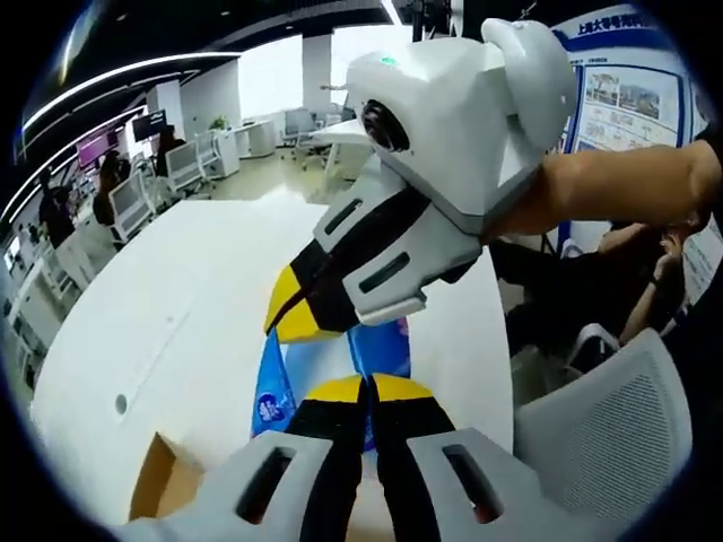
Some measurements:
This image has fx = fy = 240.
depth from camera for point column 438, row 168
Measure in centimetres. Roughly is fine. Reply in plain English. In camera coordinates, point column 438, row 168 has a depth of 7 centimetres.
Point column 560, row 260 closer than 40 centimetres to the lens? no
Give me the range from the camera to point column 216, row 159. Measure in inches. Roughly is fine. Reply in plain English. Looking through the camera, point column 216, row 159 is about 115 inches away.
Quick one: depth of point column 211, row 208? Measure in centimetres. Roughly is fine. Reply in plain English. Point column 211, row 208 is at a depth of 69 centimetres.
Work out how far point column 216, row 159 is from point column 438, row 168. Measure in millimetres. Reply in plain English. The distance separating point column 216, row 159 and point column 438, row 168 is roughly 4100 millimetres.
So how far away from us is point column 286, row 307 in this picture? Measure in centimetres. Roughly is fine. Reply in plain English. The range from the camera to point column 286, row 307 is 13 centimetres.
